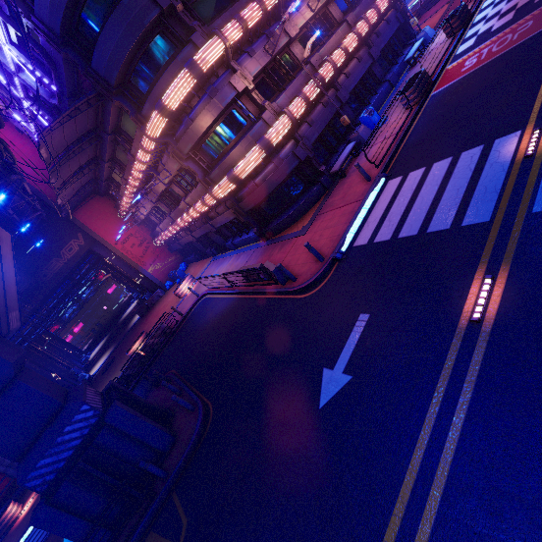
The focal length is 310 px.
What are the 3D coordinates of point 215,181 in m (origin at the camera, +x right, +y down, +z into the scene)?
(-3.24, -5.27, 18.14)

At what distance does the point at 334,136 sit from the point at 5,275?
62.8ft

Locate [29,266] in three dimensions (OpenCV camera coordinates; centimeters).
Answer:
(-2459, -50, 3164)

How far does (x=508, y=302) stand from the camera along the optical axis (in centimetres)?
644

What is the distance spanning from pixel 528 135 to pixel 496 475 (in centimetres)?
912

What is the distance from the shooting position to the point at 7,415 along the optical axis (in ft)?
34.5

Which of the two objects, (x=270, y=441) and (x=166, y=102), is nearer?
(x=270, y=441)

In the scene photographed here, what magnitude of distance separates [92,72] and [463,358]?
1965 cm

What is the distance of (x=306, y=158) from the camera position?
57.8ft

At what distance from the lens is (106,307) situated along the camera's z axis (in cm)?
7892

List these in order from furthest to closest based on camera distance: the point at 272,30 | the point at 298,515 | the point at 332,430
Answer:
the point at 272,30 > the point at 332,430 > the point at 298,515

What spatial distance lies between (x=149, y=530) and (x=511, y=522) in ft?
34.0

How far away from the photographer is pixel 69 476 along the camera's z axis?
10594 millimetres

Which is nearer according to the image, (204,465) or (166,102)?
(204,465)

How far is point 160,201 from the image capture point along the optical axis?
2676 centimetres

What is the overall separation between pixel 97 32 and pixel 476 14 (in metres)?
22.4

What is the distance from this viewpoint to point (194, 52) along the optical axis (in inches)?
578

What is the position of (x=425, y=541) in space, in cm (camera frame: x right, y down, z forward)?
(238, 417, 500)

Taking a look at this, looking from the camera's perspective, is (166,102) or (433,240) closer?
(433,240)

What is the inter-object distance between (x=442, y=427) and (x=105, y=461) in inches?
436

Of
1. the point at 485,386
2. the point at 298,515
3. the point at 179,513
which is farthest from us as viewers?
the point at 179,513

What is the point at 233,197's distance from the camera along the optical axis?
18.9m

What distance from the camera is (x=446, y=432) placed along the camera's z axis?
576 cm
